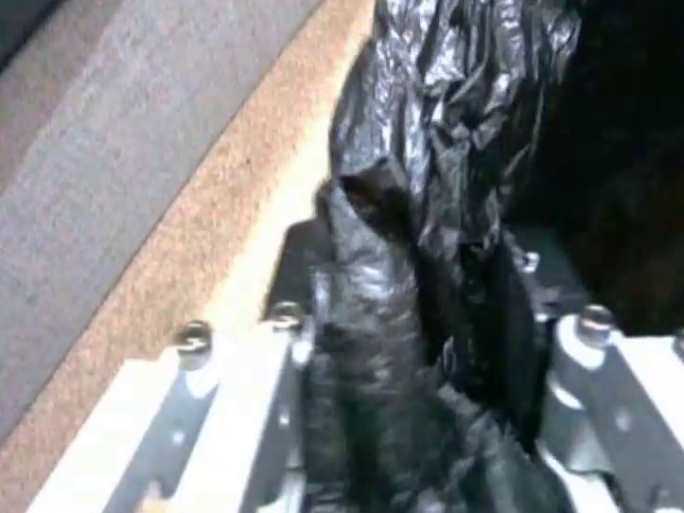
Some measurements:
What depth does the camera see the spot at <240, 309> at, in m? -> approx. 0.387 m
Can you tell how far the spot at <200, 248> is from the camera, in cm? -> approx. 39.7 cm
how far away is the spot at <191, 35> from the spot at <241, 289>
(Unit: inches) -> approx. 6.0 in
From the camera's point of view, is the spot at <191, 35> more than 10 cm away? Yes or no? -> yes
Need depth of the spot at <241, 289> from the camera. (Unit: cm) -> approx. 38.9 cm
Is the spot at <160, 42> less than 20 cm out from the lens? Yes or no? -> no
